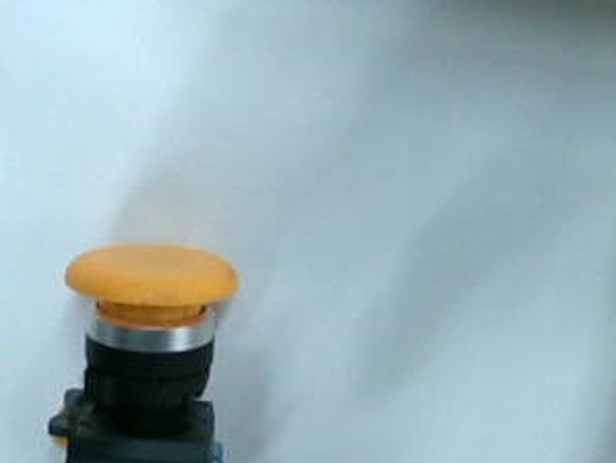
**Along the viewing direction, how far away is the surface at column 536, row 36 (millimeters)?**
249 millimeters

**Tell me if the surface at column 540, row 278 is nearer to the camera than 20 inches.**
yep

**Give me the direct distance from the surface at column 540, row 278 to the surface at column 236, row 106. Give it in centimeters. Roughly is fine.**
11 centimeters

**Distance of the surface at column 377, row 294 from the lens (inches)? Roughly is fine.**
10 inches

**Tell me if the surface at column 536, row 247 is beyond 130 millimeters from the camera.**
yep

